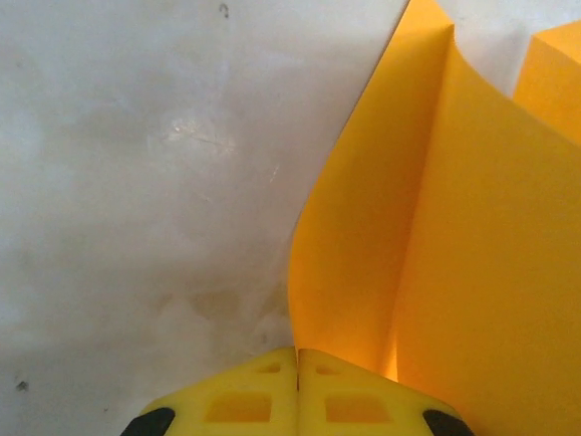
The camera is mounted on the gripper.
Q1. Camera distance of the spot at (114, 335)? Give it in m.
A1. The depth is 0.074 m.

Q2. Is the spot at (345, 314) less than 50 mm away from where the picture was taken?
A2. no

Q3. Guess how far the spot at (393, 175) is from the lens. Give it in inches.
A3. Estimated at 3.5 in.

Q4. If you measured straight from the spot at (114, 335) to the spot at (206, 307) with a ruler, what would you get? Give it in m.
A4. It's about 0.018 m.

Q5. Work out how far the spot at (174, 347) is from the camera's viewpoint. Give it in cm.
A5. Around 8.0 cm.

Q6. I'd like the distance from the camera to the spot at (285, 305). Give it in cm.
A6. I'd say 8.9 cm.

